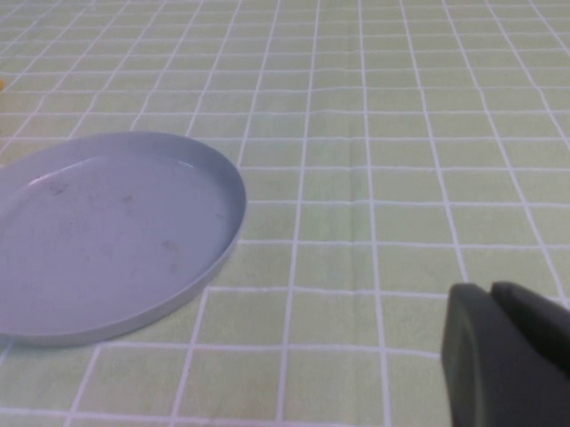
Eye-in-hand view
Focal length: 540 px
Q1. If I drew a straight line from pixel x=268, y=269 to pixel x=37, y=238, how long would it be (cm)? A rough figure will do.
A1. Around 15cm.

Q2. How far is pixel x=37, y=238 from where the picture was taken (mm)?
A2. Around 349mm.

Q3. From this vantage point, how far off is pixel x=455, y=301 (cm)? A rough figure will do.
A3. Around 11cm.

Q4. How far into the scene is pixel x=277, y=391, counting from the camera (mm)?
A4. Around 262mm.

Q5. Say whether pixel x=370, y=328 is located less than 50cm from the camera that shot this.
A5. Yes.

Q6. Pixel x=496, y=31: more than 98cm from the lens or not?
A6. No.

